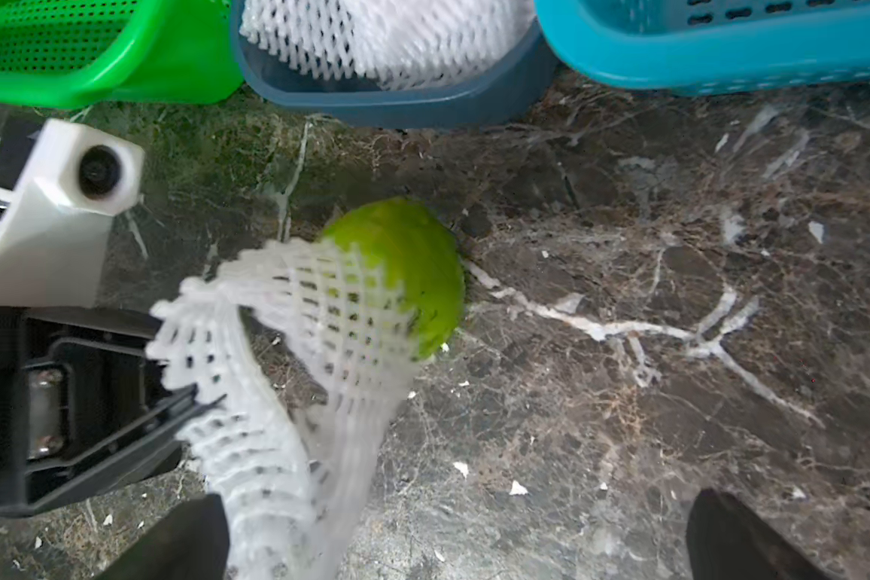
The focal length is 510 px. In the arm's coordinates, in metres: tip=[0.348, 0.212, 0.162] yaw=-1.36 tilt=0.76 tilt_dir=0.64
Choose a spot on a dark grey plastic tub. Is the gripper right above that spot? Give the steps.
Dark grey plastic tub: at (442, 104)
Spot straight below the gripper: (569, 429)
Gap right in the image: about -0.035 m
Gap up in the image: about 0.122 m
Image right, in the arm's axes = (cos(yaw), sin(yaw)) = (cos(-1.36), sin(-1.36)) = (0.209, -0.978)
Image up, in the arm's axes = (-sin(yaw), cos(yaw)) = (0.978, 0.209)
Move = gap right * image right + gap up * image up = -0.035 * (0.209, -0.978) + 0.122 * (0.978, 0.209) = (0.112, 0.060) m
New position = tip + move = (0.348, 0.212) + (0.112, 0.060) = (0.460, 0.272) m
Distance to move = sqrt(0.112^2 + 0.060^2) = 0.127 m
Lined up (within 0.02 m)? 0.127 >= 0.02, so no
